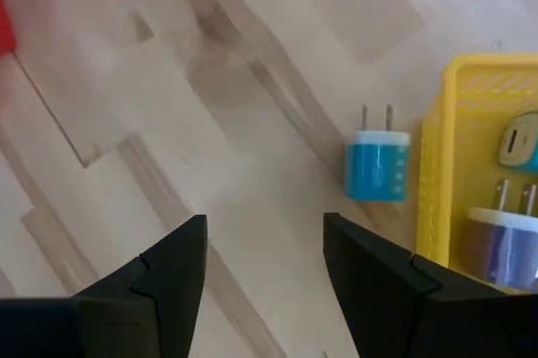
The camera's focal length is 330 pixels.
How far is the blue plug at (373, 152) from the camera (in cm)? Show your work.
Real span: about 3.1 cm
Edge pixels: (346, 151), (408, 154)
Span in pixels = sqrt((408 - 346)^2 + (154 - 151)^2) = 62 px
Distance from the camera = focal length * real span / span in pixels = 330 * 3.1 / 62 = 16.5 cm
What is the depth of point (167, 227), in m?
0.20
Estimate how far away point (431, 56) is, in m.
0.18
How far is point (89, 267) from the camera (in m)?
0.21
